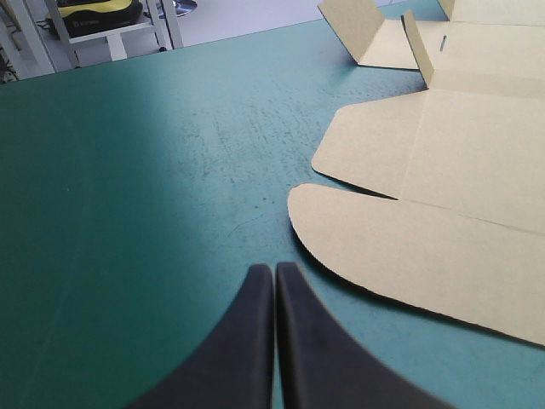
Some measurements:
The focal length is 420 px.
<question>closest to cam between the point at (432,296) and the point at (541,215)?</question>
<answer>the point at (432,296)</answer>
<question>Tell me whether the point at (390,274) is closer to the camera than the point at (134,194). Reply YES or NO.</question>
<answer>YES</answer>
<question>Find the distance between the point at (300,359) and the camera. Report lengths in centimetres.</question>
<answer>7.2 cm</answer>
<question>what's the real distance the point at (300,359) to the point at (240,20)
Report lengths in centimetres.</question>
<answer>286.1 cm</answer>
